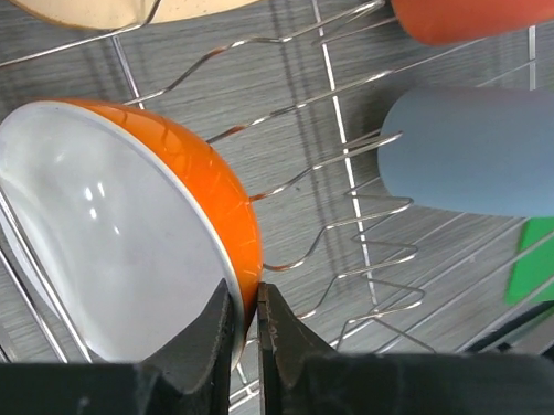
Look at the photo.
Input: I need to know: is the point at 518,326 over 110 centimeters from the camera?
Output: no
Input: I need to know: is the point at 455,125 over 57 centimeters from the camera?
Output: no
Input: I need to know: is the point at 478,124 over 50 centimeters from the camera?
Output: no
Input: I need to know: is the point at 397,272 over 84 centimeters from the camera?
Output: no
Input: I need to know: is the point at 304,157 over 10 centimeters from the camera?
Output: yes
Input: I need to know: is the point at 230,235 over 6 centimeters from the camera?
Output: yes
